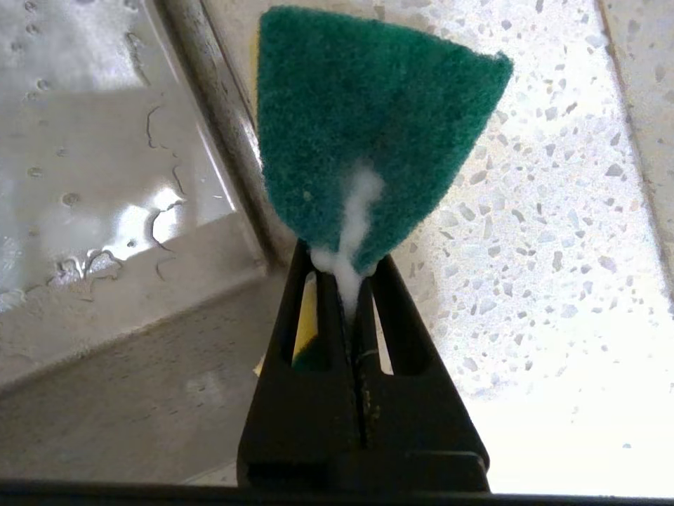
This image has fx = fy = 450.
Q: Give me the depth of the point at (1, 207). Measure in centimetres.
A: Roughly 27.6 cm.
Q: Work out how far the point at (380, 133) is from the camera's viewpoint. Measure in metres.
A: It's about 0.103 m away.
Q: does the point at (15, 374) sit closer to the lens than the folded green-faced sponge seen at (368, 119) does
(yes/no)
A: No
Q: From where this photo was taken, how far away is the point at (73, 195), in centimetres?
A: The camera is 28.6 cm from the point at (73, 195).
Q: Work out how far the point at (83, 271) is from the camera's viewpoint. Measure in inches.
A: The point at (83, 271) sits about 11.7 in away.
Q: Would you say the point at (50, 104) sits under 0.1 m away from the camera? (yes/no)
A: No
